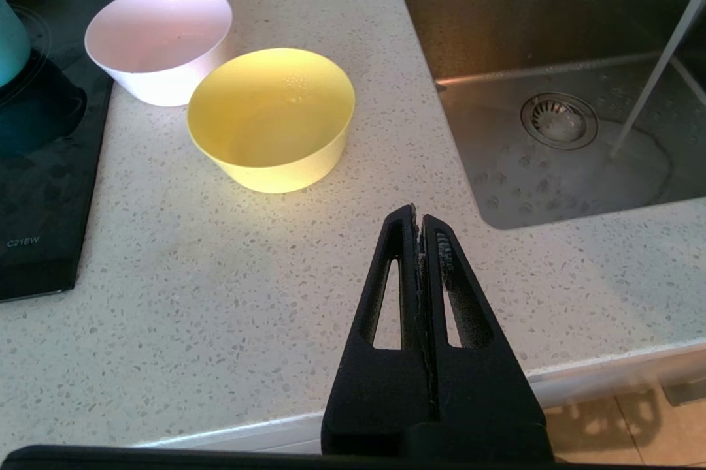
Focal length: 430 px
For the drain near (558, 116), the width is 11.3 cm.
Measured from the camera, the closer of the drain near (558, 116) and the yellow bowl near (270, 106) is the yellow bowl.
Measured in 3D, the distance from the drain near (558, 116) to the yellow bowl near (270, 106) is 49.0 cm.
